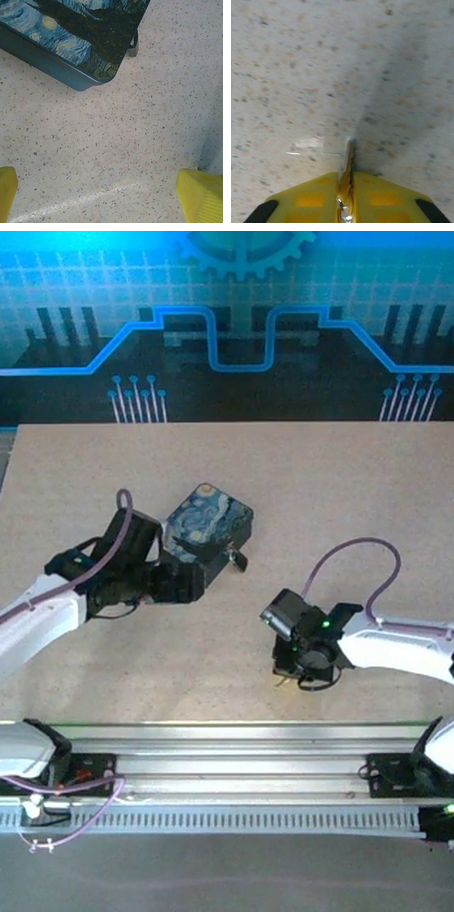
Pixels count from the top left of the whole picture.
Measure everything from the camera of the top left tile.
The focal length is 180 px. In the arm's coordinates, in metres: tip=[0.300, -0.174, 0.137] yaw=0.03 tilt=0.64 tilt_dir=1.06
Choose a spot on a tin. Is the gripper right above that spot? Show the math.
Tin: at (61, 27)
Where the gripper would land: (58, 146)
Gap right in the image ≈ -0.011 m
Gap up in the image ≈ 0.102 m
Image right, in the arm's axes = (cos(yaw), sin(yaw)) = (cos(0.03), sin(0.03)) = (1.000, 0.030)
Image up, in the arm's axes = (-sin(yaw), cos(yaw)) = (-0.030, 1.000)
Move = gap right * image right + gap up * image up = -0.011 * (1.000, 0.030) + 0.102 * (-0.030, 1.000) = (-0.014, 0.102) m
Goal = tip + move = (0.300, -0.174) + (-0.014, 0.102) = (0.286, -0.072) m
Distance to move = sqrt((-0.014)^2 + 0.102^2) = 0.103 m
Lined up (within 0.02 m)? 0.103 >= 0.02, so no
